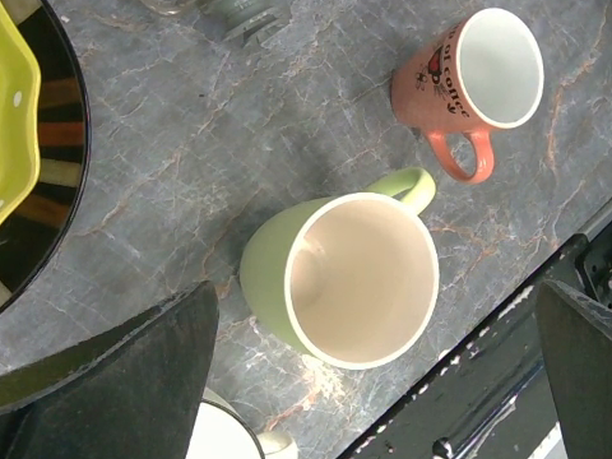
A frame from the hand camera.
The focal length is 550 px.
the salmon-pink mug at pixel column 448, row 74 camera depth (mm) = 309
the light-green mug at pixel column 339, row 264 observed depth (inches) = 13.1
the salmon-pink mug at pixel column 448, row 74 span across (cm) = 9.0
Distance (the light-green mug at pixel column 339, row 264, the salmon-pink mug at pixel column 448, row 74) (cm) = 12.8
